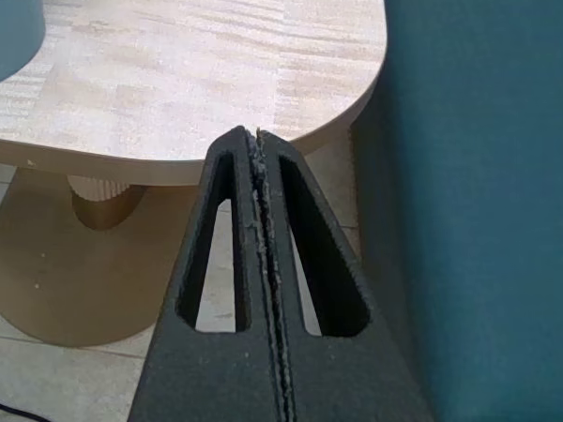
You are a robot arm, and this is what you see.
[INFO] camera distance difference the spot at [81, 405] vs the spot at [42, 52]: 579 mm
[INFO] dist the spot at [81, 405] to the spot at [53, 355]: 97 mm
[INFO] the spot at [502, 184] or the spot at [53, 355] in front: the spot at [502, 184]
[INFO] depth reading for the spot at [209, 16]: 364 mm
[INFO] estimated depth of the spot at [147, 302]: 1039 mm
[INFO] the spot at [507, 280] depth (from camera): 672 mm
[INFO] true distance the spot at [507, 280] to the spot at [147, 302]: 598 mm
